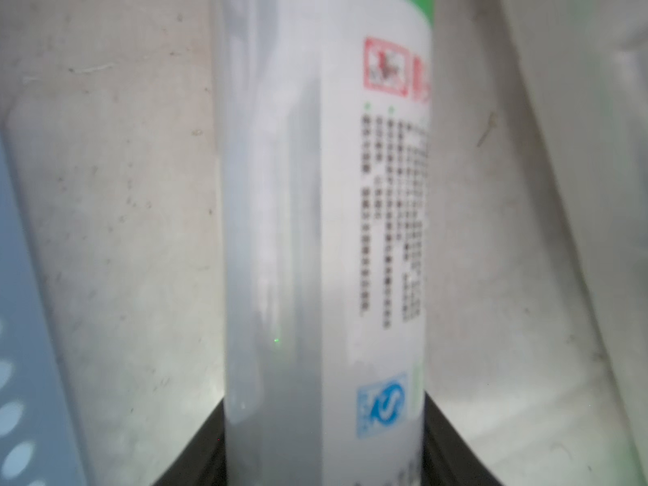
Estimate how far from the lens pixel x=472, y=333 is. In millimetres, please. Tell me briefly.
Looks like 106 millimeters.
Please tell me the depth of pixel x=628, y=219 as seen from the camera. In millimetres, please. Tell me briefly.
It's roughly 97 millimeters from the lens.
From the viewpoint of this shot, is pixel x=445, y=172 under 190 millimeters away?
Yes
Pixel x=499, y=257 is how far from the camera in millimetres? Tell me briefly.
Around 102 millimeters.
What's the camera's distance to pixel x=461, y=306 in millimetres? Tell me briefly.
It's roughly 105 millimeters from the lens.
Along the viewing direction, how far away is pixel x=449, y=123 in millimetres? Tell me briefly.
Around 97 millimeters.
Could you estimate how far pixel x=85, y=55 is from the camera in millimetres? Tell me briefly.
102 millimeters.
